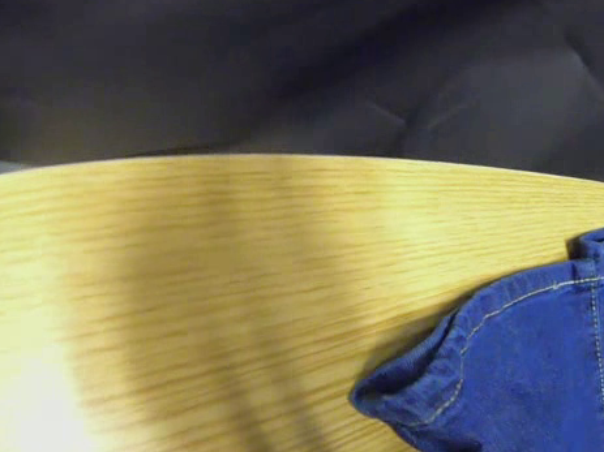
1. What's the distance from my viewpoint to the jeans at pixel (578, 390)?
Roughly 17.6 centimeters.
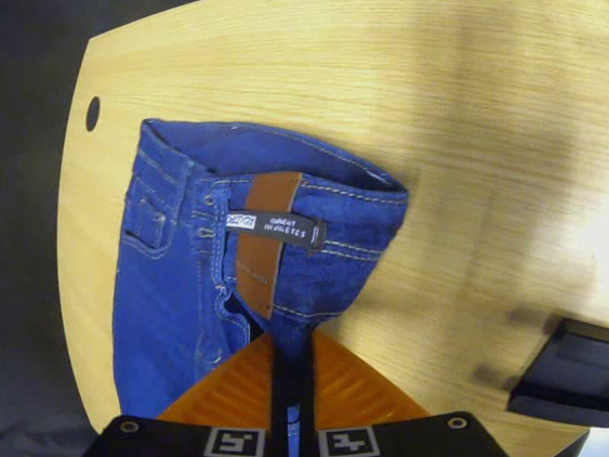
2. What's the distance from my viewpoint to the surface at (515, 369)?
Roughly 15.1 centimeters.
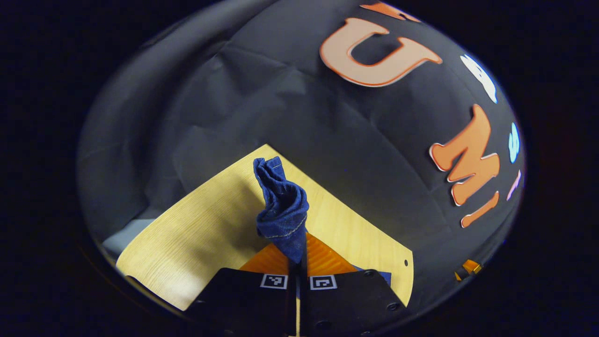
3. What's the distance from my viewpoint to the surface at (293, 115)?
Roughly 39.2 centimeters.
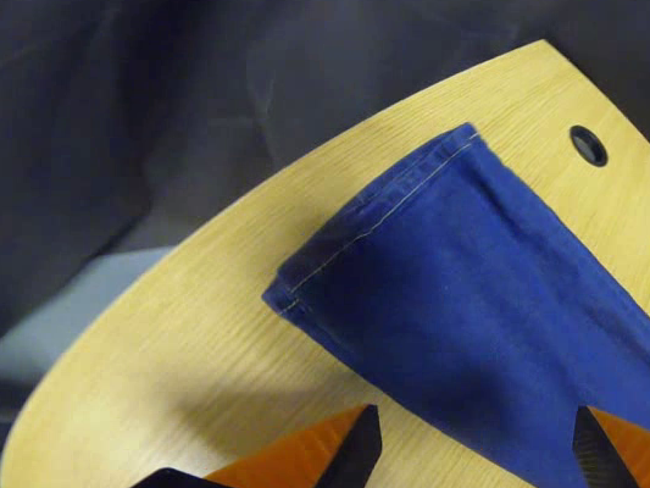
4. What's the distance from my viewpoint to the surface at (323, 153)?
Roughly 27.7 centimeters.
